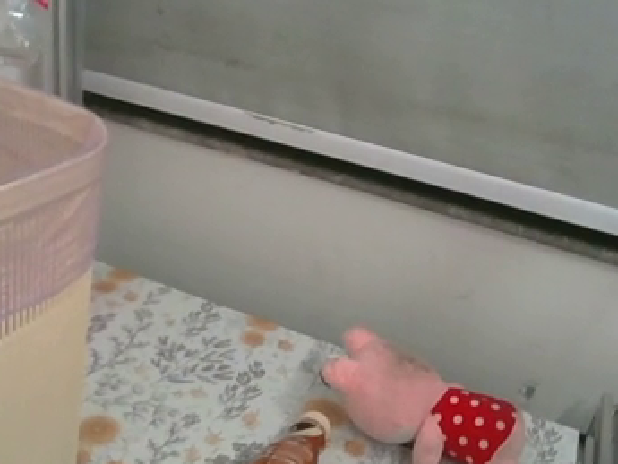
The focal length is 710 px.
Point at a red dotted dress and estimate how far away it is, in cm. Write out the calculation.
Pixel: (477, 421)
Endpoints: (440, 401), (501, 445)
Apparent size = sqrt((501 - 440)**2 + (445 - 401)**2) = 75 px
True size ~ 6.7 cm
Depth = focal length * true size / apparent size = 710 * 6.7 / 75 = 63.4 cm
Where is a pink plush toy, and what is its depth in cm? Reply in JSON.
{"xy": [400, 403], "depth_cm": 65.2}
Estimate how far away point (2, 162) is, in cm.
53.6
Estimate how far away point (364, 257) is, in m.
0.925
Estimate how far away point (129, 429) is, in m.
0.653
